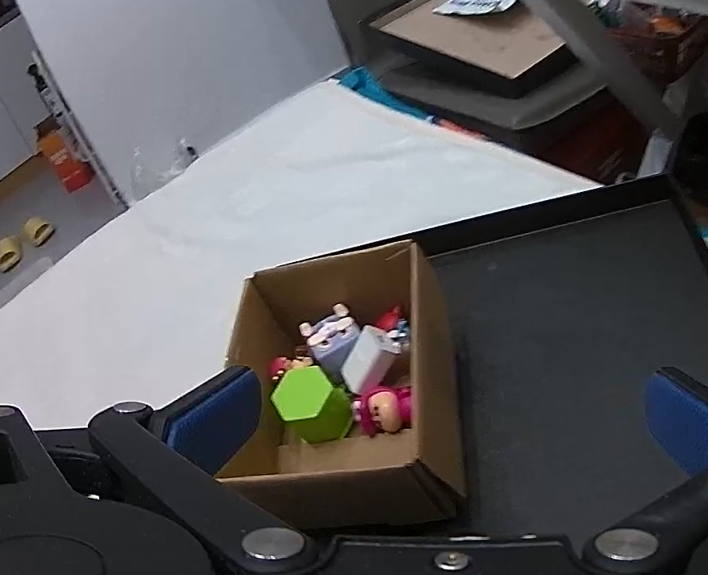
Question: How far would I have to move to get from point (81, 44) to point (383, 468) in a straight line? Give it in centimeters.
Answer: ~158.1cm

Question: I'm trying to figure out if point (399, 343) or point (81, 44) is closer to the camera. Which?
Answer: Point (399, 343)

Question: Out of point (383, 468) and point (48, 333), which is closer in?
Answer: Point (383, 468)

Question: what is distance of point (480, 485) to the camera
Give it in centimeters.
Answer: ~39.6cm

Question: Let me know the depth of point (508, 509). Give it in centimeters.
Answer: ~37.6cm

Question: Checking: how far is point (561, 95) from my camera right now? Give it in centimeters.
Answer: ~74.4cm

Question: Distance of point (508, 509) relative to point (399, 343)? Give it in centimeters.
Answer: ~15.4cm

